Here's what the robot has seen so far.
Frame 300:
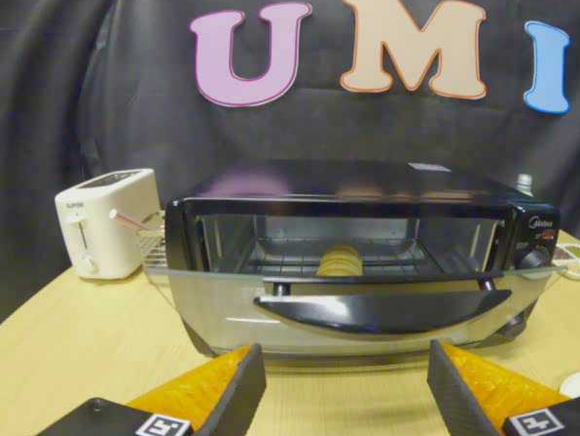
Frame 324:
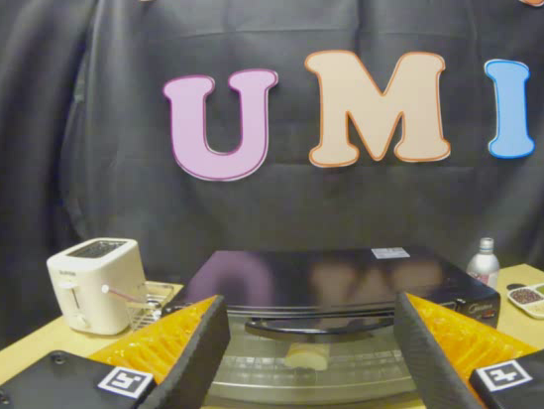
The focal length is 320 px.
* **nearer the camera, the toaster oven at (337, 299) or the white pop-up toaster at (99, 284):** the toaster oven
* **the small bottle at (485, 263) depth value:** 47.7 cm
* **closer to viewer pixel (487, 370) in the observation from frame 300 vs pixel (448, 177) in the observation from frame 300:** pixel (487, 370) in the observation from frame 300
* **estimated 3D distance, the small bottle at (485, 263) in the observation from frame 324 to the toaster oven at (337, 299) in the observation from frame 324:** 35.9 cm
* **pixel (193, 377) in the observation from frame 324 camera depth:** 9.6 cm
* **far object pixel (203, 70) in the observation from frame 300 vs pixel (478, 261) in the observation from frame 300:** pixel (203, 70) in the observation from frame 300
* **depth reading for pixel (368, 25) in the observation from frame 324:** 66.6 cm
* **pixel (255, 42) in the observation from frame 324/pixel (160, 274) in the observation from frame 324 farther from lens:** pixel (160, 274) in the observation from frame 324
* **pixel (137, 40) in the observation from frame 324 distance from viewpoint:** 76.5 cm
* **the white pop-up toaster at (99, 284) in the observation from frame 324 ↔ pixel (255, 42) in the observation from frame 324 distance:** 69.7 cm
